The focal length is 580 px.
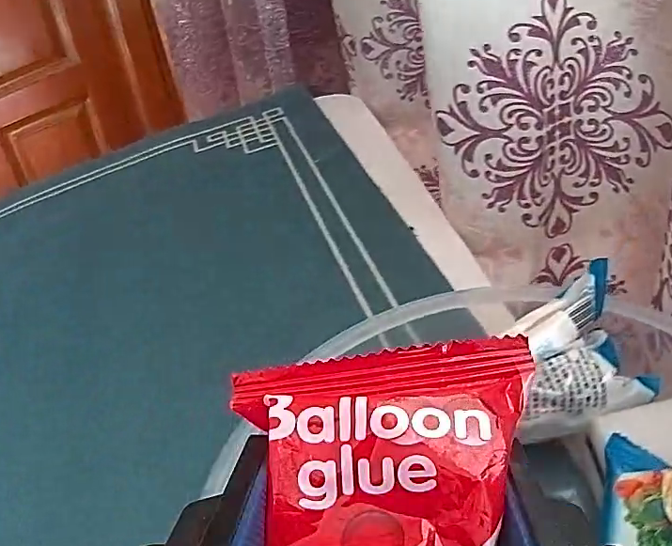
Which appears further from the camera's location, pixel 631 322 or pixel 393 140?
pixel 393 140

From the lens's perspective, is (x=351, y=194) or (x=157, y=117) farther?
(x=157, y=117)

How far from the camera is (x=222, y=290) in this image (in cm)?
33.4

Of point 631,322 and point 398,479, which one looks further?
point 631,322

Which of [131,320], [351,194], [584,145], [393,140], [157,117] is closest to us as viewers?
[584,145]

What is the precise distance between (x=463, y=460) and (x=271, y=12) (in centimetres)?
49.9

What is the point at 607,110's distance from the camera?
0.917ft

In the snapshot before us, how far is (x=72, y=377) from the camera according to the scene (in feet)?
0.991

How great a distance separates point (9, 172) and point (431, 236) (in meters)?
0.924

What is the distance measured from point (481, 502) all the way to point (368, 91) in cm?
43.2

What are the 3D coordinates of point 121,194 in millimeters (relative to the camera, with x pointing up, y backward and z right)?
(66, -452, -177)

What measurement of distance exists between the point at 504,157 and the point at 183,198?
24.5cm

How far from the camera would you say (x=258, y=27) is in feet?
1.685

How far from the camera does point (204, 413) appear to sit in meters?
0.268

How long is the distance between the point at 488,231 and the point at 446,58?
10.3 centimetres

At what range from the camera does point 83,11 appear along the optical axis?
0.853m

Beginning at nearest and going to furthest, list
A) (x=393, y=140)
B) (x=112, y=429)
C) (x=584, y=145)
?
(x=112, y=429) < (x=584, y=145) < (x=393, y=140)

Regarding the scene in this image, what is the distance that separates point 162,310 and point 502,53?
0.235 metres

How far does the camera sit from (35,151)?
3.124ft

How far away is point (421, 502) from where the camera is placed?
0.097m

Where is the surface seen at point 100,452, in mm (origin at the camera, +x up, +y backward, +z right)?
(-87, -259, -118)

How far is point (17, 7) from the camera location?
809 millimetres

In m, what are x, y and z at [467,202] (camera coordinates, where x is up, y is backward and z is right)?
(0.040, -0.320, 0.074)
